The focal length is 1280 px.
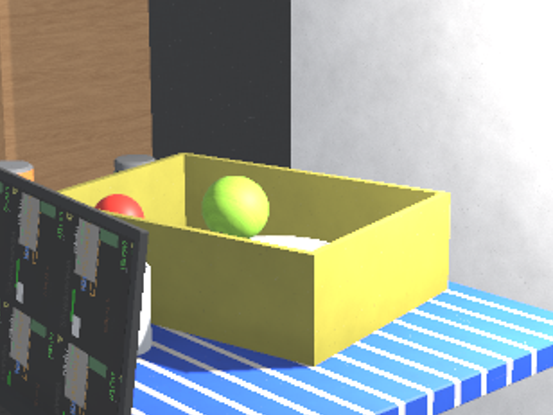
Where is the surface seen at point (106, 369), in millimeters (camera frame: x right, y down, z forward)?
(-143, 137, 1084)

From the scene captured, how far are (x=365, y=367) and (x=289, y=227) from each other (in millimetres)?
370

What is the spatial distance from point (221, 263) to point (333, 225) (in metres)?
0.295

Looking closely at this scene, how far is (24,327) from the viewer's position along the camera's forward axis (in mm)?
1208

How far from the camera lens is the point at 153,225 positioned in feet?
4.673

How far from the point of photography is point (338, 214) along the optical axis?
1636 mm

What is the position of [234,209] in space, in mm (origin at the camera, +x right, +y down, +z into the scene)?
(-51, 2, 1571)

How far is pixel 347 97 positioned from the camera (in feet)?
6.583

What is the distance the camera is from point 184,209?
177.2 cm

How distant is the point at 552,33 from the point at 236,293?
61.5cm

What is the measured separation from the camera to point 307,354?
4.410 feet

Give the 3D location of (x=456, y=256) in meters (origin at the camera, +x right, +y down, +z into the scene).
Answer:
(0.259, 0.069, 1.908)

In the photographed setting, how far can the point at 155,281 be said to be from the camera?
1.441 m

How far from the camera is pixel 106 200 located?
5.086ft

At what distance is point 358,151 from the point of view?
2.012 meters
